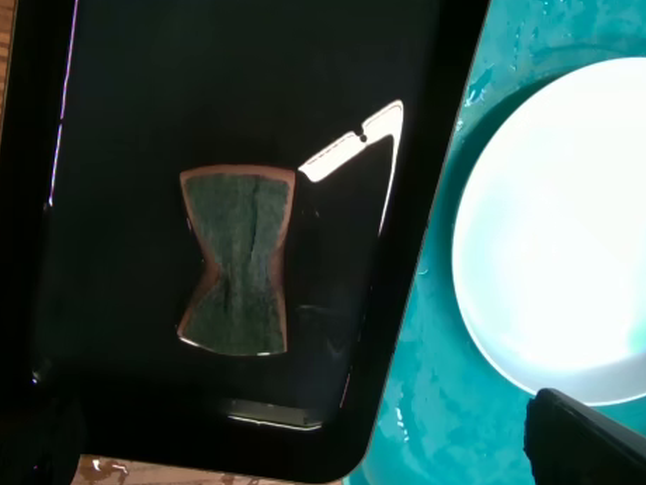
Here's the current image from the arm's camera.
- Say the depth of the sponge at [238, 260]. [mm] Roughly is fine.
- 216 millimeters.
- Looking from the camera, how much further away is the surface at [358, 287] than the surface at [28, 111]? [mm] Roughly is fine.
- 59 millimeters.
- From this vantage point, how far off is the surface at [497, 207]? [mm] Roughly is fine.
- 252 millimeters.
